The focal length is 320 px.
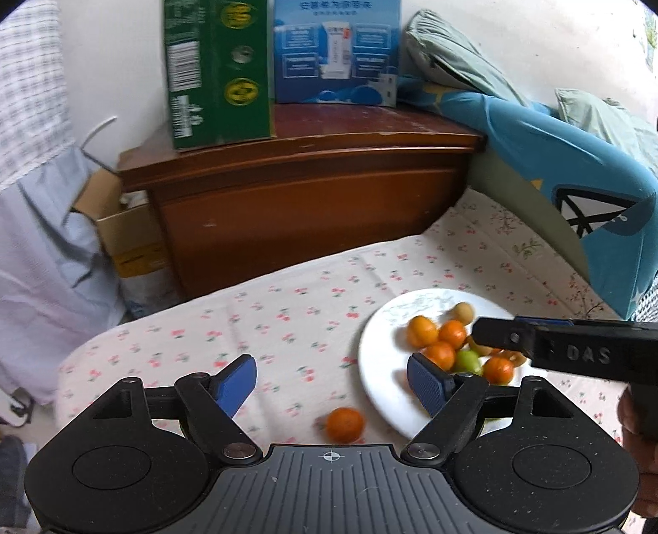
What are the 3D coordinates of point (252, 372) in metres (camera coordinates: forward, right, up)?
(0.132, -0.034, -0.047)

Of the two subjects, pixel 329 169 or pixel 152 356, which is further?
pixel 329 169

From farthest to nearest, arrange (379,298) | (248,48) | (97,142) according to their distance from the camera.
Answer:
1. (97,142)
2. (379,298)
3. (248,48)

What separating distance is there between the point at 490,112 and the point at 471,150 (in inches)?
2.82

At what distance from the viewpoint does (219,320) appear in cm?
34.0

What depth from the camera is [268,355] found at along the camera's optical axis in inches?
12.07

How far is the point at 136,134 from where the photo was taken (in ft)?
2.010

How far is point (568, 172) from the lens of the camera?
0.282 m

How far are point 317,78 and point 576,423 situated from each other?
626mm

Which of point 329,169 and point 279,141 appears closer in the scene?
point 279,141

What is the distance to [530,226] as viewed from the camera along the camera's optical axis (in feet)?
1.180

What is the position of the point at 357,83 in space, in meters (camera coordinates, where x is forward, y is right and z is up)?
(0.520, 0.053, 0.349)

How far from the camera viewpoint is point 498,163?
39.8cm

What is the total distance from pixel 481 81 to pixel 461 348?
441 millimetres

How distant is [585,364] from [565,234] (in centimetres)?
28.2

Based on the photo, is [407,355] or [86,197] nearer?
[407,355]

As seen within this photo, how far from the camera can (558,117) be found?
29.82 inches

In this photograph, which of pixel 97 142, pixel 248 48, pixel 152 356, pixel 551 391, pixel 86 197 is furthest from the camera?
pixel 97 142

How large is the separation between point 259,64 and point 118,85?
544 millimetres

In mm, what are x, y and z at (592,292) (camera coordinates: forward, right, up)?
(271, 309, -24)

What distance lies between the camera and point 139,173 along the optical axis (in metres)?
0.299

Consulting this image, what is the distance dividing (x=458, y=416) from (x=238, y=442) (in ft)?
0.182

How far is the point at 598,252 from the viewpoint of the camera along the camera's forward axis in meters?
0.259
